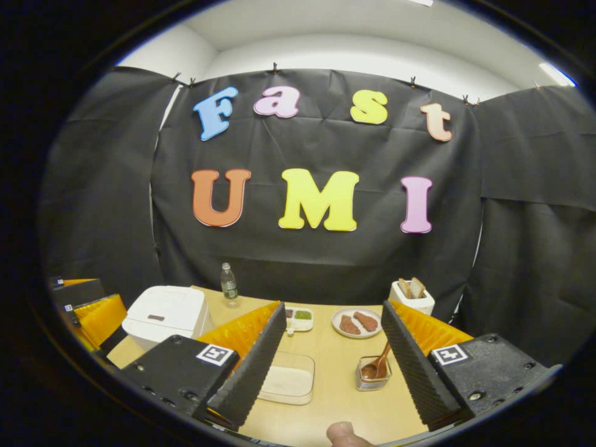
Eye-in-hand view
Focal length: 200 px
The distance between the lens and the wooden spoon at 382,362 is 36 centimeters.
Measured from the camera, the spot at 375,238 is 89 centimeters away.
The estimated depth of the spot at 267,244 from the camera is 93 centimeters.
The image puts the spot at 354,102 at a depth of 87 centimeters.
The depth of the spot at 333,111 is 88 centimeters.
